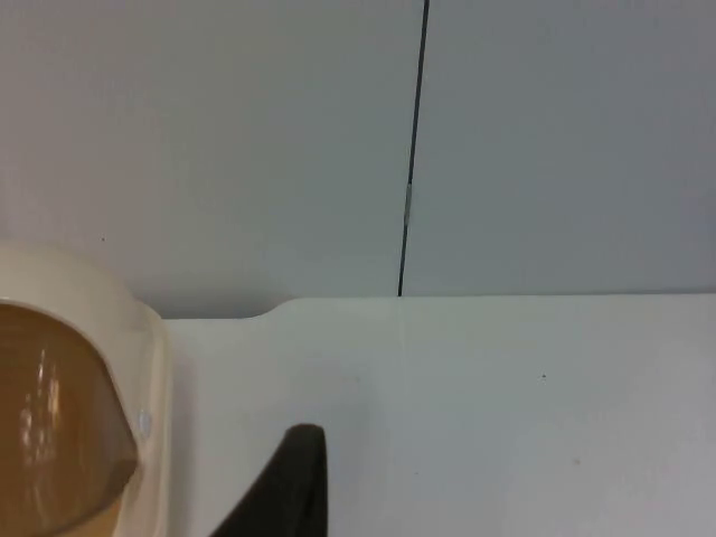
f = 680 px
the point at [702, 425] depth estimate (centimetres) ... 60.6
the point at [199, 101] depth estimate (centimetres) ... 54.1
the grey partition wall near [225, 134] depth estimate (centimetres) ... 56.4
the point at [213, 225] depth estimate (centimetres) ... 63.2
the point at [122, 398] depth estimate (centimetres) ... 38.8
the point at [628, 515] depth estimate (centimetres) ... 54.0
